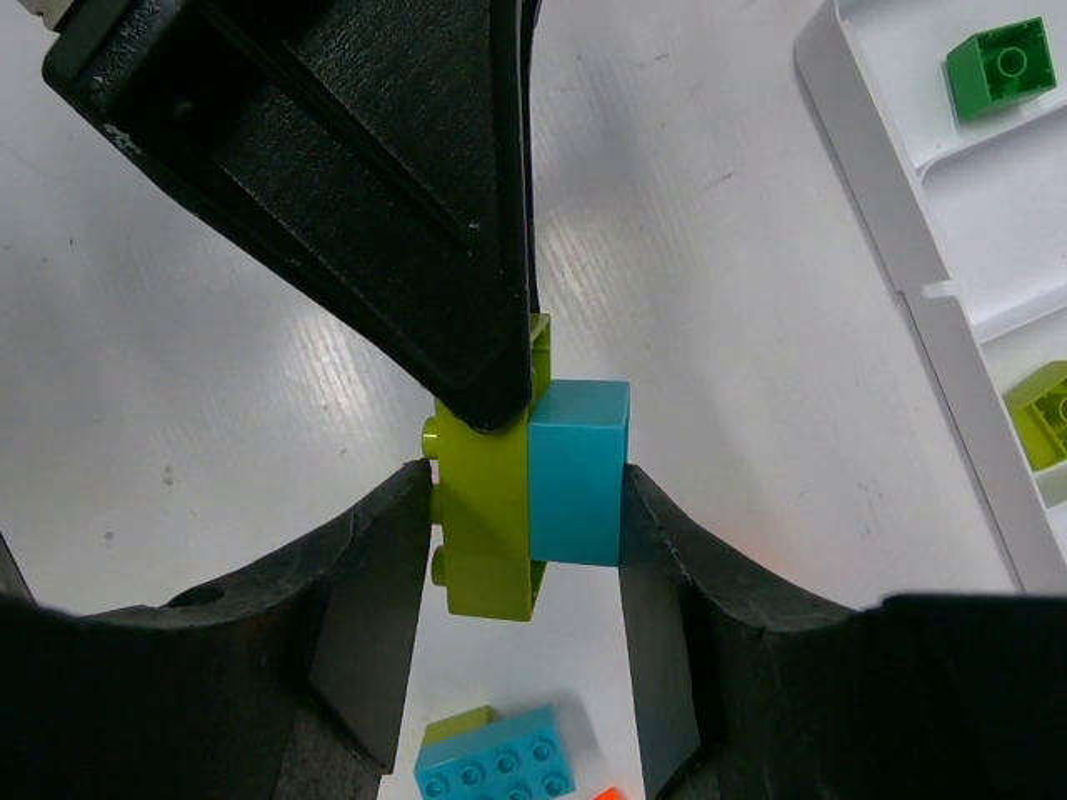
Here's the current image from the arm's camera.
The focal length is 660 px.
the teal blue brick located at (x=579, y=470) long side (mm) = 40
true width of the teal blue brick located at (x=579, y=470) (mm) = 19
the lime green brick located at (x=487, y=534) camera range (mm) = 138
